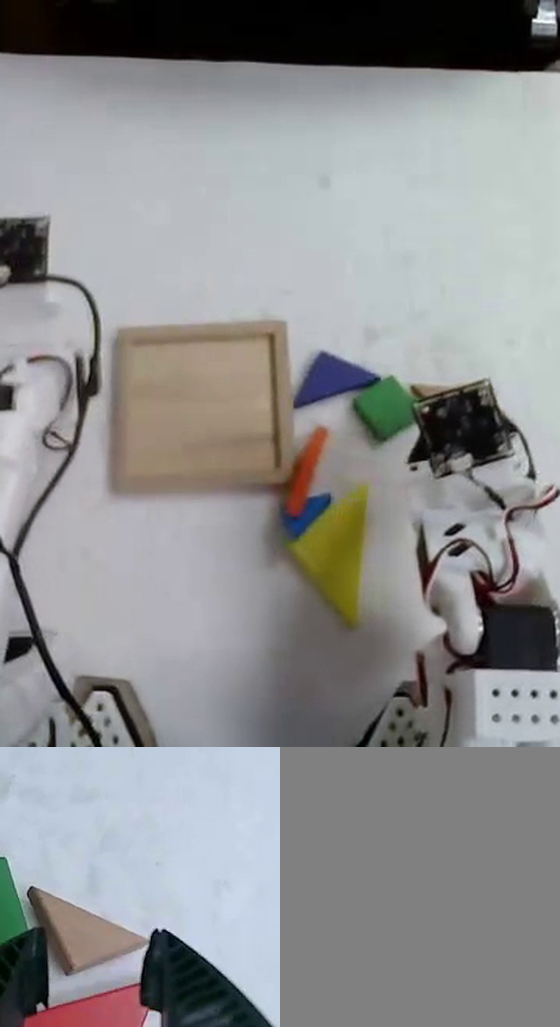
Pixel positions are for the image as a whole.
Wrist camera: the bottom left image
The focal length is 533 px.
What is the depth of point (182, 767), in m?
0.238
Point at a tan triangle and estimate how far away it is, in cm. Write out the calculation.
Location: (83, 929)
Endpoints: (63, 969), (90, 912)
Size in the image = √((90 - 63)² + (969 - 912)²) = 63 px
Actual size ≈ 2.2 cm
Distance = focal length × actual size / size in the image = 533 × 2.2 / 63 = 18.6 cm
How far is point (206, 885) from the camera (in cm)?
21.2
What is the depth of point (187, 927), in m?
0.201
